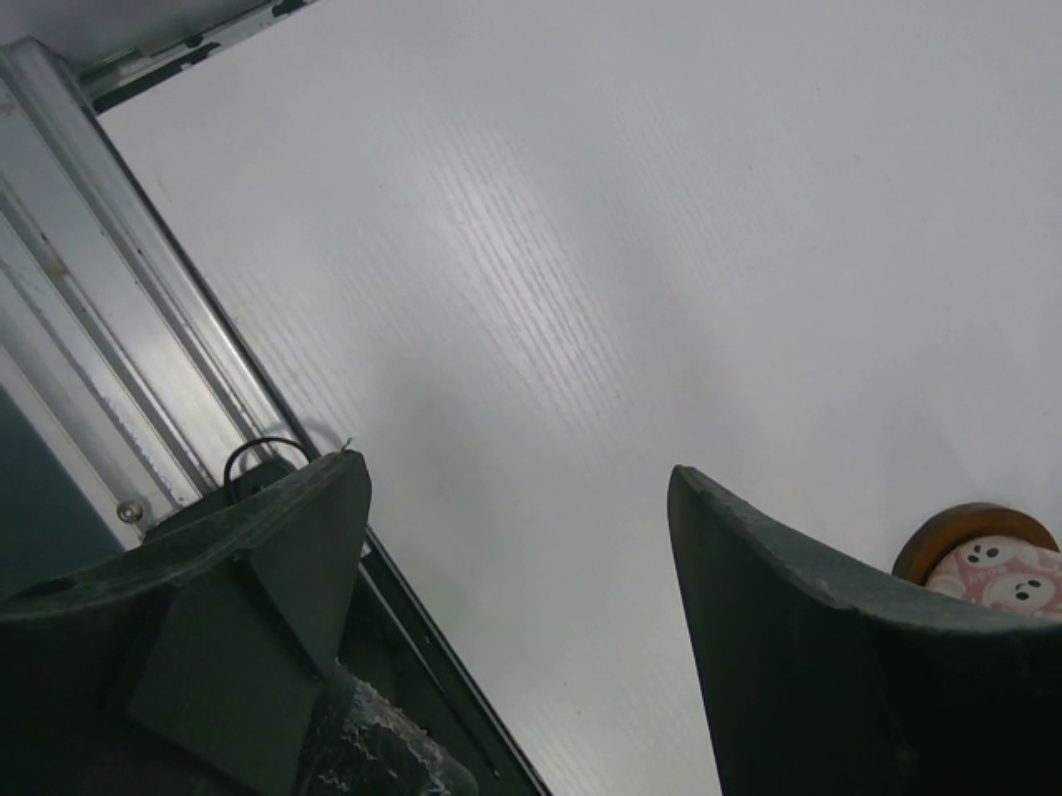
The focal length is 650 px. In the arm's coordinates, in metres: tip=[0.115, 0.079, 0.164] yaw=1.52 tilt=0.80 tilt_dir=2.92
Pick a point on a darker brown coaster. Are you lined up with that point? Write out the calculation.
Darker brown coaster: at (956, 526)
Where the gripper would land, going straight down: (474, 403)
Offset right in the picture ≈ 0.261 m
Offset up in the picture ≈ -0.070 m
Picture right, in the arm's axes = (cos(yaw), sin(yaw)) = (cos(1.52), sin(1.52)) = (0.051, 0.999)
Picture up, in the arm's axes = (-sin(yaw), cos(yaw)) = (-0.999, 0.051)
Move = offset right × picture right + offset up × picture up = 0.261 × (0.051, 0.999) + (-0.070) × (-0.999, 0.051) = (0.083, 0.257) m
Goal = tip + move = (0.115, 0.079) + (0.083, 0.257) = (0.198, 0.336) m
Length of the move = √(0.083² + 0.257²) = 0.270 m
Lined up (within 0.02 m)? 0.270 ≥ 0.02, so no
